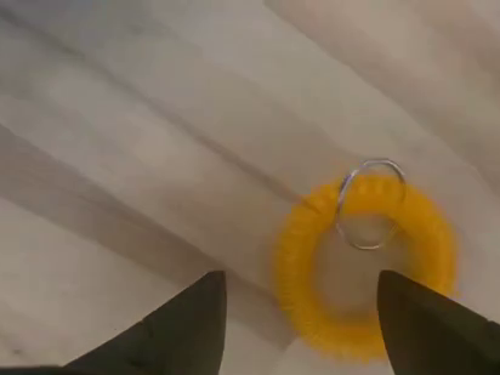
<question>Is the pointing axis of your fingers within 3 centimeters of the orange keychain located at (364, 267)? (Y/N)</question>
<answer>Y</answer>
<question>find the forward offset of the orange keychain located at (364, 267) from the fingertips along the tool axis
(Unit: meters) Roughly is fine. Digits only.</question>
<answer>0.01</answer>
